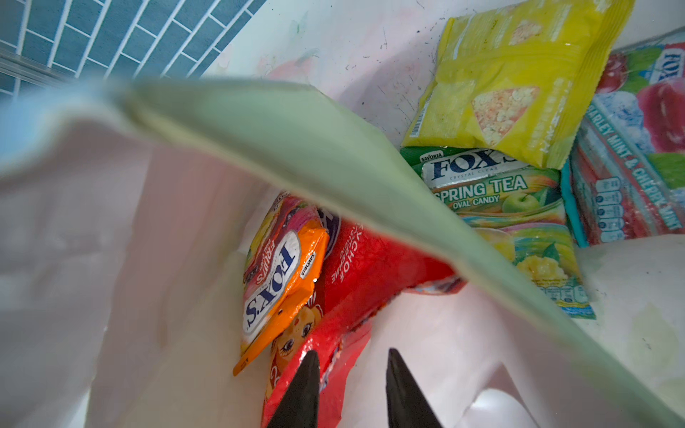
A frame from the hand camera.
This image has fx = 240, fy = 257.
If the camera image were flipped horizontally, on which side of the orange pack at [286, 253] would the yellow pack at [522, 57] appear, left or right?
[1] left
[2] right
1
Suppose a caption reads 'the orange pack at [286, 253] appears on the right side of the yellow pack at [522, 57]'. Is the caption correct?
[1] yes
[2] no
2
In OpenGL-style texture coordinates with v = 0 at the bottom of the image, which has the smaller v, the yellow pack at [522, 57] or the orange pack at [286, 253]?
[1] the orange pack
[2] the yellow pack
1
